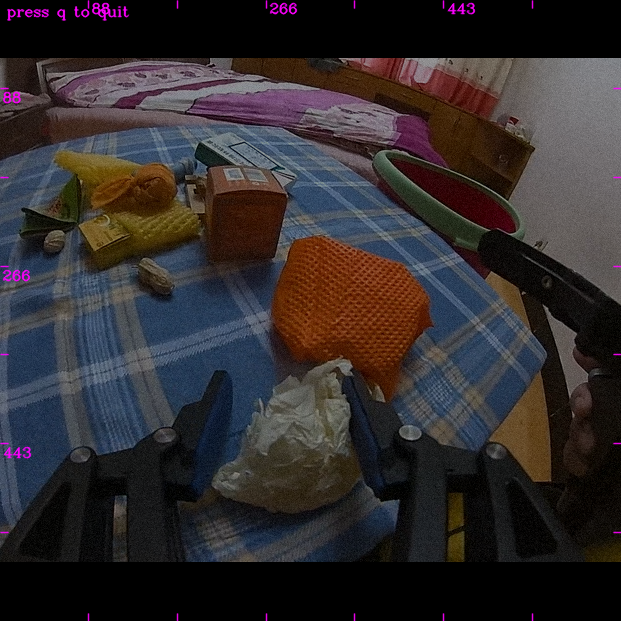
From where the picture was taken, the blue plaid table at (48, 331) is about 114 mm away.
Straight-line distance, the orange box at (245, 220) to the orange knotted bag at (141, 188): 84 mm.
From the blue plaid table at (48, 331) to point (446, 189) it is 575 mm.
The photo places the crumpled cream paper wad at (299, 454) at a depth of 84 mm.
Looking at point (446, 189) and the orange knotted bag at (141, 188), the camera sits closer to the orange knotted bag at (141, 188).
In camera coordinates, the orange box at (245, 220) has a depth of 166 mm.
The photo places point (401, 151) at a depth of 725 mm.
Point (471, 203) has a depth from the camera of 454 mm.
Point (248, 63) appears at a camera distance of 2464 mm.
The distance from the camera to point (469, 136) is 2131 mm.
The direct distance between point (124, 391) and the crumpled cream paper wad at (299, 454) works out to 84 mm.
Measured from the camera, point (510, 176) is 1896 mm away.
